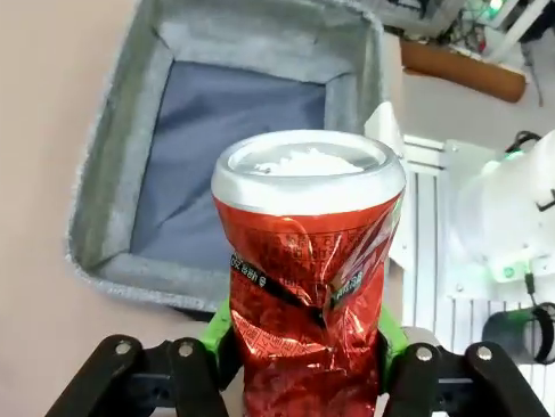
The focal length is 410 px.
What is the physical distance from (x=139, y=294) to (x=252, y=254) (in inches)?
6.44

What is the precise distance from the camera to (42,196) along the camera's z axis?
348 millimetres

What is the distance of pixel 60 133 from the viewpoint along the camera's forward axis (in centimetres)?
37.0

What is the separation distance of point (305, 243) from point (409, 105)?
154.6cm

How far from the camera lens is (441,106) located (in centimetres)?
152.3

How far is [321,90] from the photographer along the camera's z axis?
1.365 ft

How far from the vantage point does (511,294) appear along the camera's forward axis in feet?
1.706

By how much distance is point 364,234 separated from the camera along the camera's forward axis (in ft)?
0.321

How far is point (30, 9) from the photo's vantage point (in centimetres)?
41.3

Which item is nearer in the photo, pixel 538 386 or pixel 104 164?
pixel 104 164

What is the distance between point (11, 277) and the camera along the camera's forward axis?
0.320 metres

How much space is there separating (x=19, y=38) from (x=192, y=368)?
1.578 feet

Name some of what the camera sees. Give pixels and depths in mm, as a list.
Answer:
- crushed shiny red drink can [310, 261]: 98 mm

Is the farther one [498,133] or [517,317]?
[498,133]

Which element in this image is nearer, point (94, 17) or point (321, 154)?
point (321, 154)

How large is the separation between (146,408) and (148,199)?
0.271m

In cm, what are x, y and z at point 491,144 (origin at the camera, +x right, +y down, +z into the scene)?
(86.1, -25.5, 149.5)

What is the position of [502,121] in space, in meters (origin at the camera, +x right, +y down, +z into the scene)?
(0.951, -0.364, 1.546)
